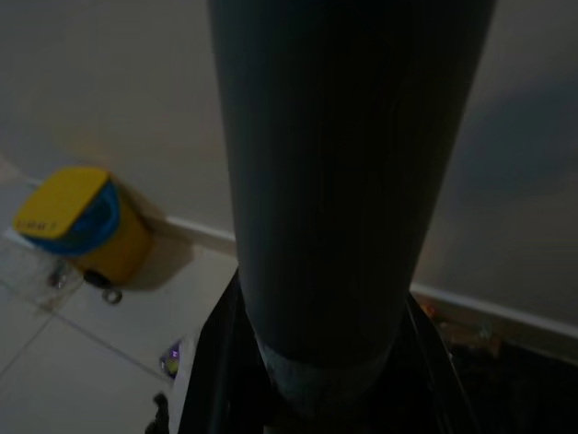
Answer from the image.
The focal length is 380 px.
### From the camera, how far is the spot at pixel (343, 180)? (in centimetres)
4.7 centimeters.

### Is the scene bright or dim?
Dim

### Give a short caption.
Wide cylinder looming over a tiled floor

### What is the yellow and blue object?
It looks like a small plastic container or bin.

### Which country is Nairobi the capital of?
Kenya

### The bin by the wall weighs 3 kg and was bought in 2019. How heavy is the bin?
The bin weighs 3 kg.

